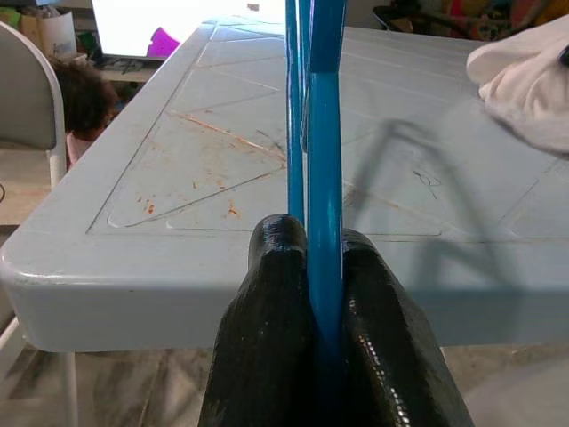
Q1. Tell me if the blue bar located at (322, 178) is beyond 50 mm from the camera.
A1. yes

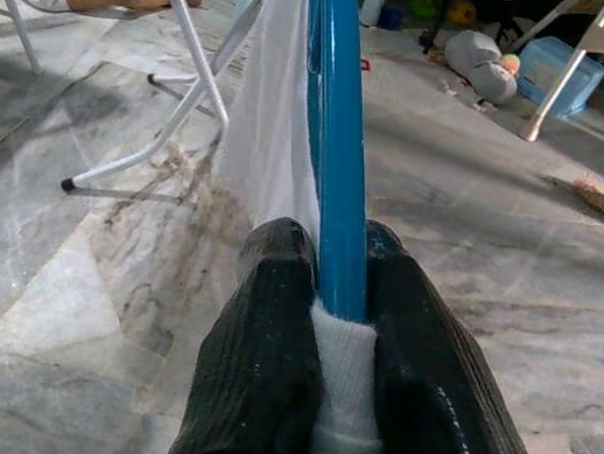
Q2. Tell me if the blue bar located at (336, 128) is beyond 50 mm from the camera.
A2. yes

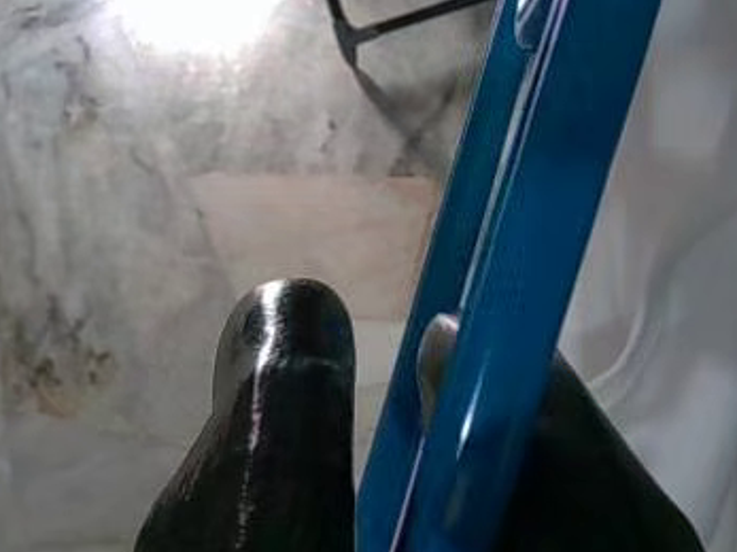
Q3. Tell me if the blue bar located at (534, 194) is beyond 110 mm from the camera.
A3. no

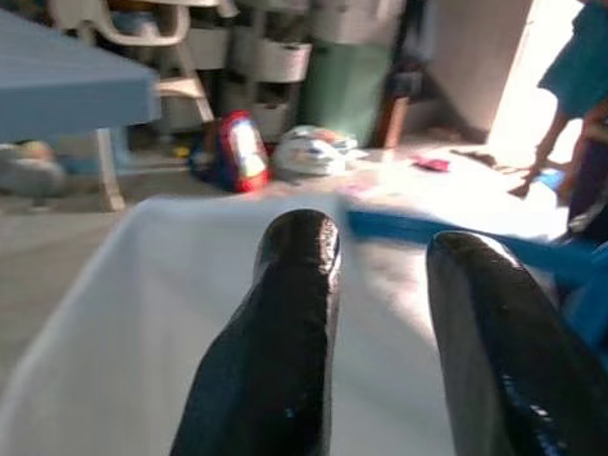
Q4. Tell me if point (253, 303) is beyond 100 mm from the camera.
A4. no

